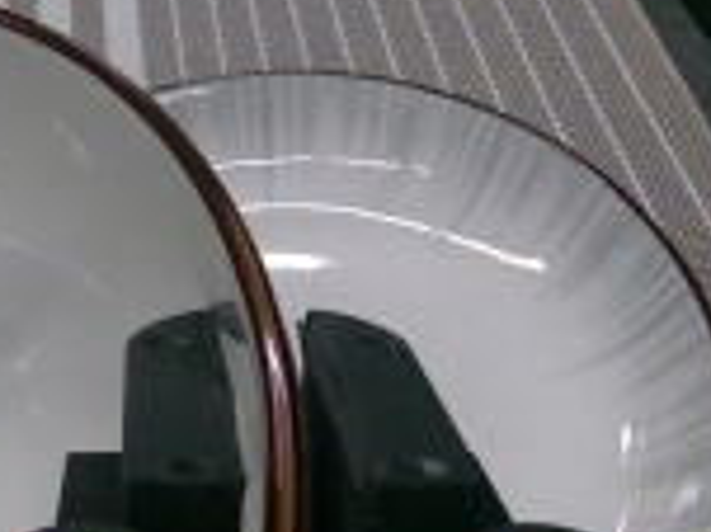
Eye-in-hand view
Question: Let me know the depth of the plate at (525, 317).
Answer: ~25.0 centimetres

Question: What distance separates pixel (313, 30) from the camera?
Answer: ~33.6 centimetres

Question: What is the Euclidean distance between pixel (670, 72) and the plate at (525, 317)?
Answer: ~11.3 centimetres

